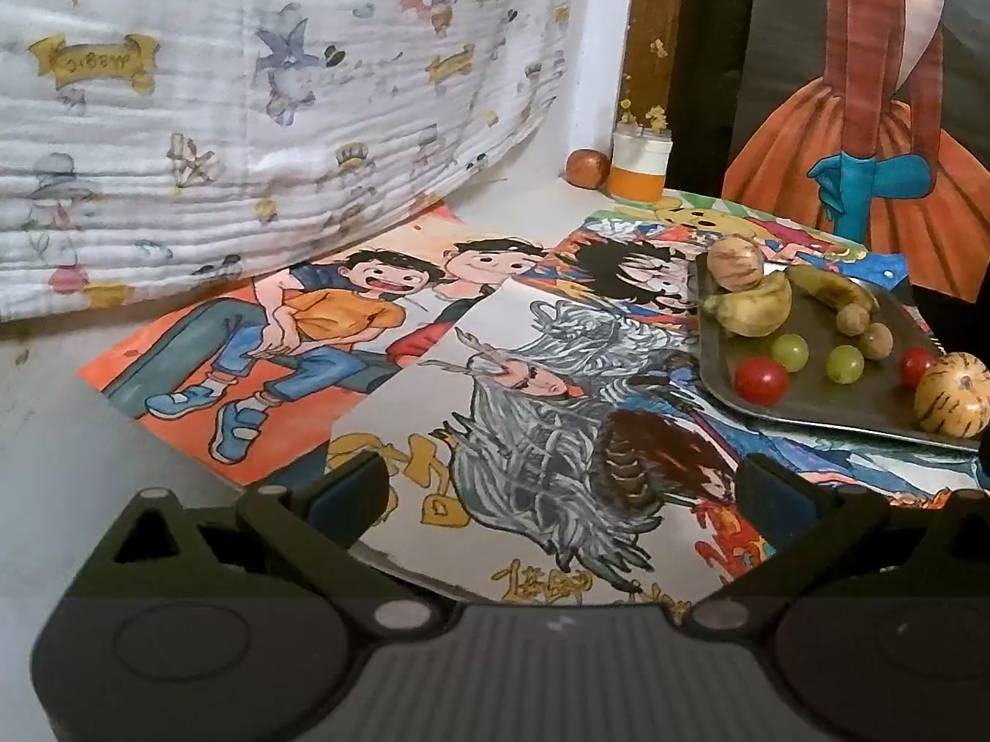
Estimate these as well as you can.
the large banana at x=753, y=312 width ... 1.4 inches.
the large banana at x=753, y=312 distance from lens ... 14.2 inches.
